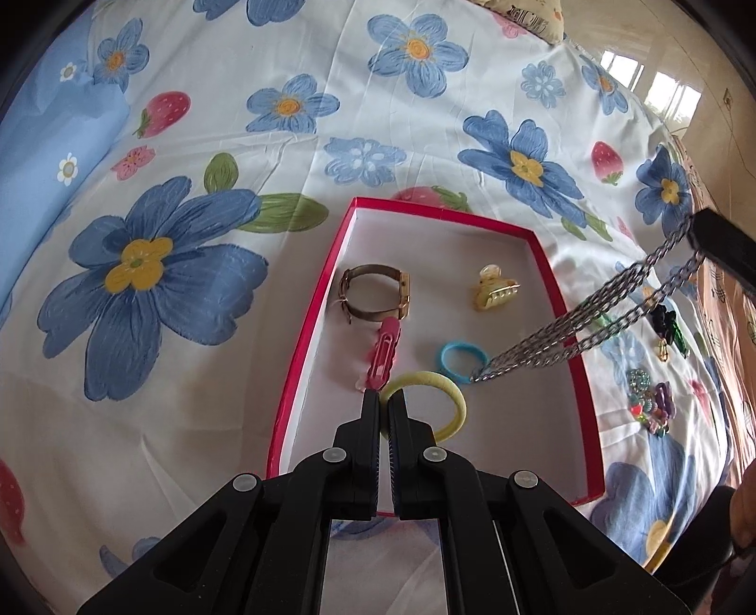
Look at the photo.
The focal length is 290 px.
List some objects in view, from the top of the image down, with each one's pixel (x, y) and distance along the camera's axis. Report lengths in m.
- yellow claw clip: [493, 290], 0.235 m
- wristwatch: [401, 310], 0.223 m
- blue hair tie: [473, 350], 0.221 m
- pink hair clip: [382, 357], 0.201 m
- white box with red rim: [542, 421], 0.191 m

